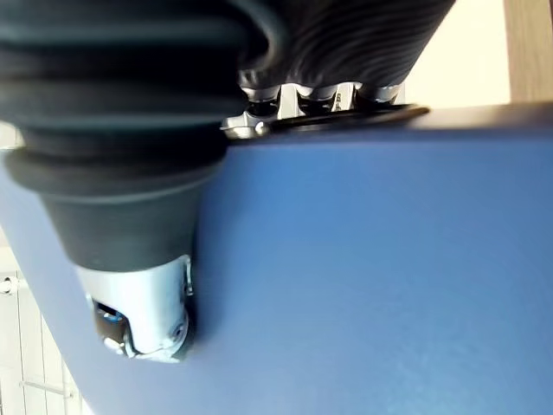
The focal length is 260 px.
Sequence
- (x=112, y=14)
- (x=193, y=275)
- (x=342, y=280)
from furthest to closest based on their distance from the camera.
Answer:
(x=193, y=275) > (x=342, y=280) > (x=112, y=14)

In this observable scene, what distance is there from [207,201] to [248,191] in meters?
0.016

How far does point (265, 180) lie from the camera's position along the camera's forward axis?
0.069 metres

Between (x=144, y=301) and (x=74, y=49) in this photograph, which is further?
(x=144, y=301)

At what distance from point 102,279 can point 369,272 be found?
0.074m

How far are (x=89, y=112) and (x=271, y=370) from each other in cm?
8.6

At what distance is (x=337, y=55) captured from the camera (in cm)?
7.1

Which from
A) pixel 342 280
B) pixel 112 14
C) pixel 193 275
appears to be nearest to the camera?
pixel 112 14

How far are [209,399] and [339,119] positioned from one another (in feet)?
0.367

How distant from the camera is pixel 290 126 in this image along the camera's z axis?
8.0 centimetres

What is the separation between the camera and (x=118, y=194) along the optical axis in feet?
0.195

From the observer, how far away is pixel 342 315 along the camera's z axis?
2.68 inches

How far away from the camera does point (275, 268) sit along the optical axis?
0.074m

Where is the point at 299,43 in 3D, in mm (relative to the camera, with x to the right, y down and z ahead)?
(5, -40, 66)

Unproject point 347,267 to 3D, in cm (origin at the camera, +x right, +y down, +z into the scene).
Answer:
(1.7, 1.5, 6.5)

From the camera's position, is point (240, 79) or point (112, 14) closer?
point (112, 14)

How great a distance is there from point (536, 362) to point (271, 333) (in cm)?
6.2

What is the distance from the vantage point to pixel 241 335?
3.37 inches

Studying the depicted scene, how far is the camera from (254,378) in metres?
0.087

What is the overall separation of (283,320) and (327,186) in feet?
0.139

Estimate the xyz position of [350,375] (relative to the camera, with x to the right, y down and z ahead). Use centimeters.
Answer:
(2.0, 4.7, 7.1)

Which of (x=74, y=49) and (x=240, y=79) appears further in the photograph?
(x=240, y=79)

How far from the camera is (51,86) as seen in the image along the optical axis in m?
0.048
